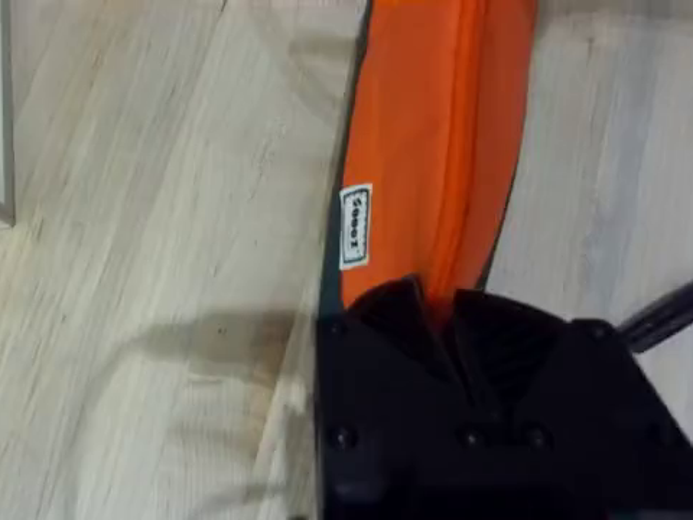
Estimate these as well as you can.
What distance is pixel [279, 382] from the camera at (cm)? Around 26.5 cm.
Checking: how far is pixel [133, 449] from my camera right now (cm)? Its depth is about 25.4 cm.
How far is it from pixel [604, 90] over to pixel [331, 357] (cm)? roughly 26.5 cm
Which of these is closer to the viewer: pixel [289, 449] or pixel [604, 90]? Pixel [289, 449], I think.
Give the depth of pixel [197, 467] relative to the camera. Report lengths in cm. I'd estimate 25.4 cm.
